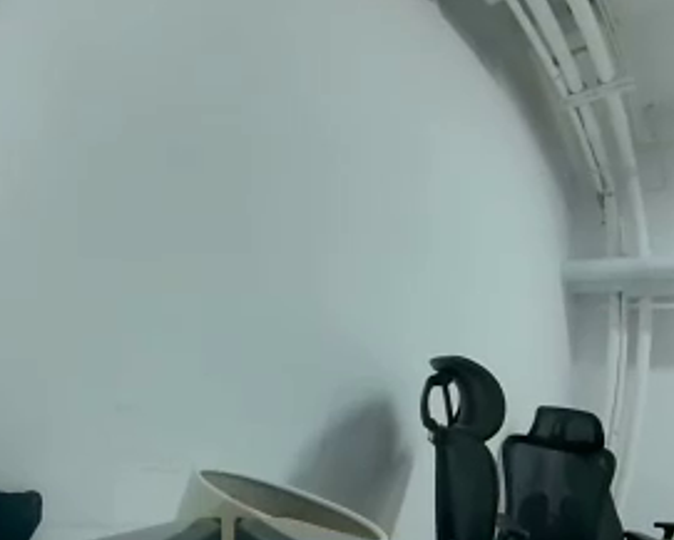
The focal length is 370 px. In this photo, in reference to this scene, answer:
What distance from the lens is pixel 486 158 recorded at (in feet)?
5.610

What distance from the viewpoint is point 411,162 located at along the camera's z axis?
1.229 m

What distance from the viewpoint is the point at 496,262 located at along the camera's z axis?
1.656 meters

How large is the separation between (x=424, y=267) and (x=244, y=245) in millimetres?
654

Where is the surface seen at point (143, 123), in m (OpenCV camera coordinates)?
(-0.333, -0.278, 0.604)

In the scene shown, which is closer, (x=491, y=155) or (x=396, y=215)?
(x=396, y=215)

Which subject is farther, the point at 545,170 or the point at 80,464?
the point at 545,170

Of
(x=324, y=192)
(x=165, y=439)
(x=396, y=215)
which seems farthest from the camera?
(x=396, y=215)

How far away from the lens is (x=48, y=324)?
443 millimetres

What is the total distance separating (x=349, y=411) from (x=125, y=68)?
0.895 metres

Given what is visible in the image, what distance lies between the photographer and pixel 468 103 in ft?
5.513

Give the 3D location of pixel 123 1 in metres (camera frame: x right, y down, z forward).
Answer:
(-0.380, -0.557, 0.599)

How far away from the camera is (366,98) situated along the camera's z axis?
1108 millimetres

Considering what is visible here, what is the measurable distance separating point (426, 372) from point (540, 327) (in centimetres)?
125.1

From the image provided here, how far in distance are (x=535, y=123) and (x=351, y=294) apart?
7.469ft

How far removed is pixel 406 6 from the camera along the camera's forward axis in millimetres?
1442

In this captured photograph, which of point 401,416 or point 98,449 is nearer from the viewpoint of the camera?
point 98,449

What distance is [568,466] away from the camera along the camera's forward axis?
1507 mm

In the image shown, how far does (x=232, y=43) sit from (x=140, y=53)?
233 millimetres

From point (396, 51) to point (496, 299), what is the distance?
3.410ft

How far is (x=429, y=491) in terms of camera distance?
1.146 m

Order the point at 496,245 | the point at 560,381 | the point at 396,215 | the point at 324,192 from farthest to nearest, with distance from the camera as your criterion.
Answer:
the point at 560,381 → the point at 496,245 → the point at 396,215 → the point at 324,192

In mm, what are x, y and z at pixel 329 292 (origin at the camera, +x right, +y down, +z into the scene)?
(-16, 52, 887)
